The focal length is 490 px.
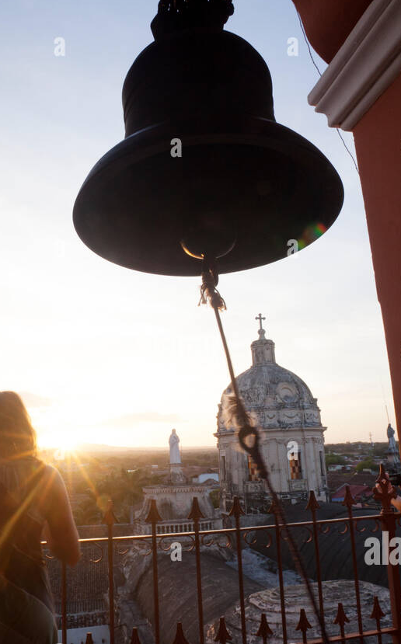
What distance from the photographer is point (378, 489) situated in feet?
10.4

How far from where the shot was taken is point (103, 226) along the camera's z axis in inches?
74.0

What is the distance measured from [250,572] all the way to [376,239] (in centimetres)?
1608

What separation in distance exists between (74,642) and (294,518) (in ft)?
34.8

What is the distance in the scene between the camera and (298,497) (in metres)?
27.3

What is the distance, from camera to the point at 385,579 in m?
14.4

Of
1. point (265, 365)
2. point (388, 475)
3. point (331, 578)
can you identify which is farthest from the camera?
point (265, 365)

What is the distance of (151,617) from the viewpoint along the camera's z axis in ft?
51.9

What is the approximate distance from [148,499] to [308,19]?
2571 millimetres

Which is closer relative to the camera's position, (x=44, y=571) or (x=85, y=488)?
(x=44, y=571)

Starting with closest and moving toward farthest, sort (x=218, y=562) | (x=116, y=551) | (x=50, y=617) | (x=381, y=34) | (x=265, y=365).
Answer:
(x=50, y=617)
(x=381, y=34)
(x=218, y=562)
(x=116, y=551)
(x=265, y=365)

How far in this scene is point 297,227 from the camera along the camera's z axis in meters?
1.93

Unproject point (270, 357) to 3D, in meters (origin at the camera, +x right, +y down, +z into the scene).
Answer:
(4.72, 2.64, 34.04)

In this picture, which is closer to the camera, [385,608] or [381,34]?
[381,34]

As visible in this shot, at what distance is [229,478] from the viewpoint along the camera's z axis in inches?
997

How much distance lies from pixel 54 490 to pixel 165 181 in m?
1.28

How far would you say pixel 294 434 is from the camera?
30.9m

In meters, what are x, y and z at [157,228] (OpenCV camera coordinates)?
(-0.17, -0.34, 1.95)

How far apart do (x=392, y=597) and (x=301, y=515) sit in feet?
67.1

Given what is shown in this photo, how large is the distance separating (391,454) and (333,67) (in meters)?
30.2

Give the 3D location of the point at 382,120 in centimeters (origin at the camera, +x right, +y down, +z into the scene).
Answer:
(77, -84, 228)

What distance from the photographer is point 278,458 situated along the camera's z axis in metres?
29.0

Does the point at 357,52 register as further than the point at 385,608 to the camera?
No
